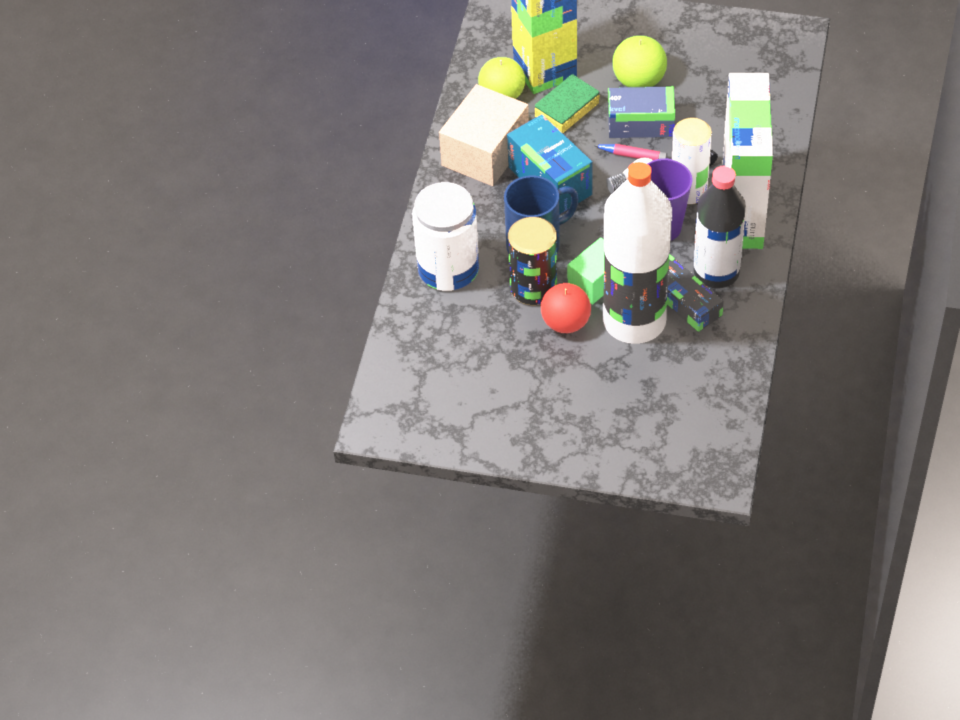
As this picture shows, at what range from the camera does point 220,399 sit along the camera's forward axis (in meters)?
3.817

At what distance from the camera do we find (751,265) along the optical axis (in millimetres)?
3118

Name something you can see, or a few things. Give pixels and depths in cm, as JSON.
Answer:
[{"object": "box", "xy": [481, 134], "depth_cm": 318.8}]

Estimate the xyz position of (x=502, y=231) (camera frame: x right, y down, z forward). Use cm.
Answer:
(3.3, -18.6, 317.3)

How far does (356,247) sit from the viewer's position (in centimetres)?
401.2

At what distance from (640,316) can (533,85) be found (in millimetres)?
502

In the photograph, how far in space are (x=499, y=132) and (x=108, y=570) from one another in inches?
40.44

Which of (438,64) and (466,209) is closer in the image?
(466,209)

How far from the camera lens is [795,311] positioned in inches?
152.97

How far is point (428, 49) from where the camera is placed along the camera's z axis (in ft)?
14.138

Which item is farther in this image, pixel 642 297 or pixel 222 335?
pixel 222 335

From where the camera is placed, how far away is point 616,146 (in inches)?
127.66

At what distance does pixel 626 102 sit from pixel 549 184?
9.39 inches

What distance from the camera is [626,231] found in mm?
2857

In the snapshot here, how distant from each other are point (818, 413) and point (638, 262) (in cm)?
95.4

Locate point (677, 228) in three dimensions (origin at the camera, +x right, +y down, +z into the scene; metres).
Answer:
(0.283, -0.188, 3.132)

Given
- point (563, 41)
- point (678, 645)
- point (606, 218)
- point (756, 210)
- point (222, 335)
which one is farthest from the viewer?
point (222, 335)

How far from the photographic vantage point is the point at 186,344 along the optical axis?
3.892 meters
